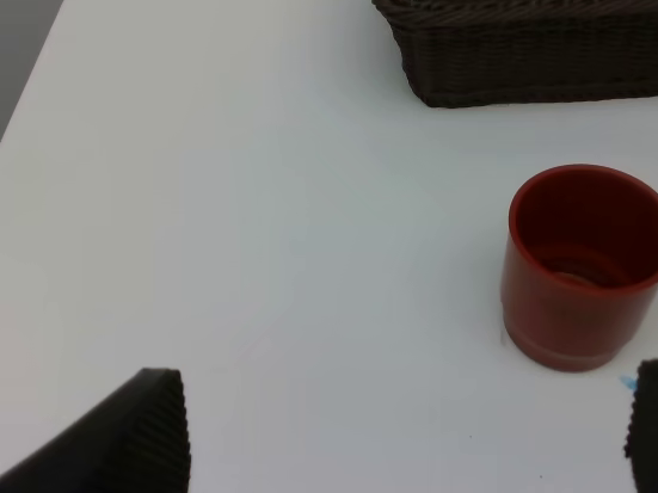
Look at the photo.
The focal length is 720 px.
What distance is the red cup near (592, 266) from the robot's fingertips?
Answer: The red cup near (592, 266) is 34.1 centimetres away.
